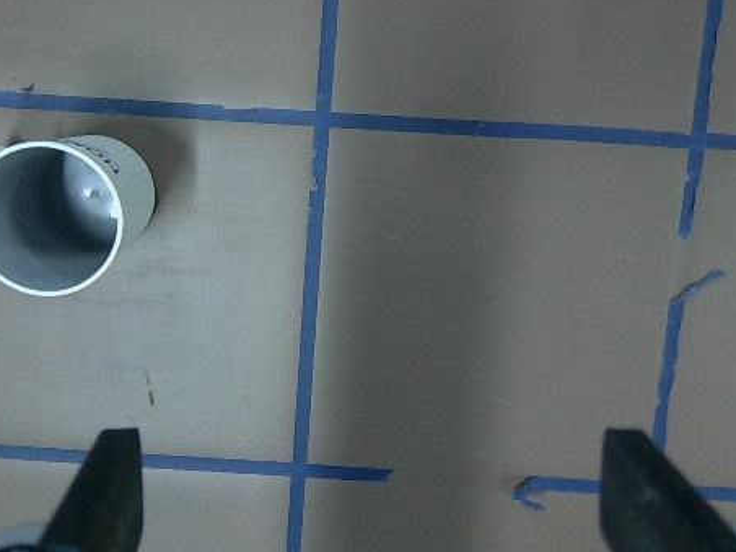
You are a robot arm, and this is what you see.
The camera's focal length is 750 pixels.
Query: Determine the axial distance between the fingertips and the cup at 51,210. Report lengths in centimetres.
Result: Approx. 33.1 cm.
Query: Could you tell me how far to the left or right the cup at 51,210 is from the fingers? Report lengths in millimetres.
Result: 181 mm to the left.
